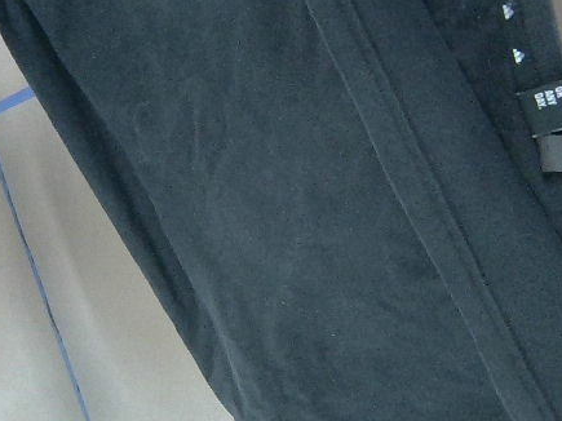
The camera's distance to the point at [509, 251] comes out to 27.5 centimetres.
The camera is separated from the point at [513, 355] by 27.6 centimetres.
The estimated depth of the point at [218, 49] from the camera is 36.5 centimetres.
The point at [509, 251] lies at a distance from the point at [218, 49] of about 20.5 centimetres.
The point at [465, 410] is at a depth of 33.4 centimetres.
Out of the point at [319, 83] and the point at [534, 154], closest to the camera is the point at [534, 154].
From the viewpoint of this photo, the point at [536, 84] is 26.9 centimetres away.
